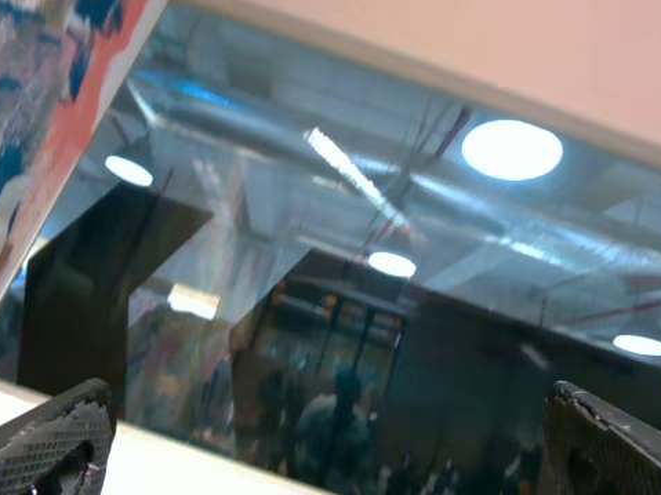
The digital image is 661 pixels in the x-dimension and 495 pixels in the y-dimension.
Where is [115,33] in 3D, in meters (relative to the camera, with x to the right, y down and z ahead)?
(-0.431, -0.428, 0.883)

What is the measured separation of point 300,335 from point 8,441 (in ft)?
2.688

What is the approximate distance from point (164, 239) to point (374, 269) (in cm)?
42.9

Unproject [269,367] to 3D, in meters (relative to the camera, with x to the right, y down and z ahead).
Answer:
(-0.116, 0.229, 0.852)

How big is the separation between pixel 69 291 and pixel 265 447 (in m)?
0.473

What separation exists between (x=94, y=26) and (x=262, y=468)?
0.870m

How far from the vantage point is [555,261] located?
0.968 metres

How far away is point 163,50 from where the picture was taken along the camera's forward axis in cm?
95.6

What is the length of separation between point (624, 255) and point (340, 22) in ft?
2.543

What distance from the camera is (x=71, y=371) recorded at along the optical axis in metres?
0.805

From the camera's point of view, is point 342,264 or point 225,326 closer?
point 225,326

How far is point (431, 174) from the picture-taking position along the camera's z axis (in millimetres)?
930

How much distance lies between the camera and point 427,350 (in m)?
0.897

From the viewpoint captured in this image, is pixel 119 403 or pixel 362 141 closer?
pixel 119 403

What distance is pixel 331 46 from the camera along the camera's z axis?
2.953ft

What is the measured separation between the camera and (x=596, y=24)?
787mm

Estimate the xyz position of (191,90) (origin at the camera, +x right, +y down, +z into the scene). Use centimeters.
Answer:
(-30.0, -33.8, 95.8)

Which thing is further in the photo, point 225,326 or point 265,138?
point 265,138

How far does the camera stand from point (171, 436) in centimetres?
79.7

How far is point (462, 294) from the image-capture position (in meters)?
0.937

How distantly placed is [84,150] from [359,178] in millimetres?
577
